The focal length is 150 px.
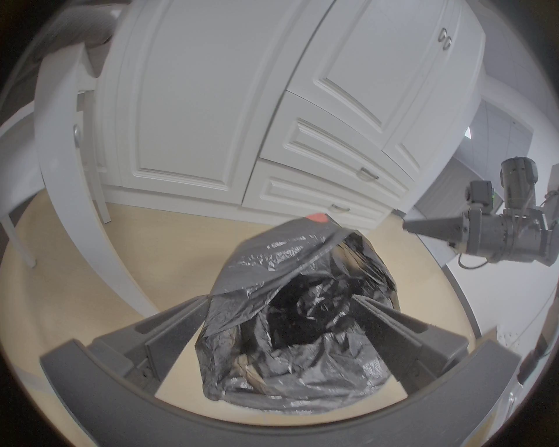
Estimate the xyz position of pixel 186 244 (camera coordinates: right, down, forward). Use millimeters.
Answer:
(-277, 61, 408)

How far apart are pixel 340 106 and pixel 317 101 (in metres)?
0.070

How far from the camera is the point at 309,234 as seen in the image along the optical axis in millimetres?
144

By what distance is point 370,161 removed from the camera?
18.13 inches

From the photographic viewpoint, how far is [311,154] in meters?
0.412

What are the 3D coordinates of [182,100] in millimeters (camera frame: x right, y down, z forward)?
(-216, -277, 242)

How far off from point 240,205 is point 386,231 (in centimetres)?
129.9

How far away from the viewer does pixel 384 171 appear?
0.505m

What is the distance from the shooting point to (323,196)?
21.73 inches

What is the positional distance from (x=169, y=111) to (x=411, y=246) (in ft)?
6.596

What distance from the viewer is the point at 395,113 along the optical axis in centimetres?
34.6

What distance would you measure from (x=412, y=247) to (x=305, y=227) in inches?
70.28

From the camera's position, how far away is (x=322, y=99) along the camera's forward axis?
1.005ft

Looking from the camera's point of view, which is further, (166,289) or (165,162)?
(165,162)

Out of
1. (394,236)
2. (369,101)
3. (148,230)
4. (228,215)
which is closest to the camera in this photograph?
(369,101)

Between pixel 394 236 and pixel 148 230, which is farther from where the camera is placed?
pixel 394 236

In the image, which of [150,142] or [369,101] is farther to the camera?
[369,101]

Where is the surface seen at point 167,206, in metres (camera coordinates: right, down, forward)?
(-0.374, -0.058, 0.438)

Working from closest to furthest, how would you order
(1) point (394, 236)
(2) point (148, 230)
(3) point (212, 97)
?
(3) point (212, 97) → (2) point (148, 230) → (1) point (394, 236)

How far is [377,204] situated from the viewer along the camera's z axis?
25.99 inches

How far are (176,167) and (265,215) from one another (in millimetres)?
341

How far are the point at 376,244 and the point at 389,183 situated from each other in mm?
501

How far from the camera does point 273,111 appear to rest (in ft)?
1.022
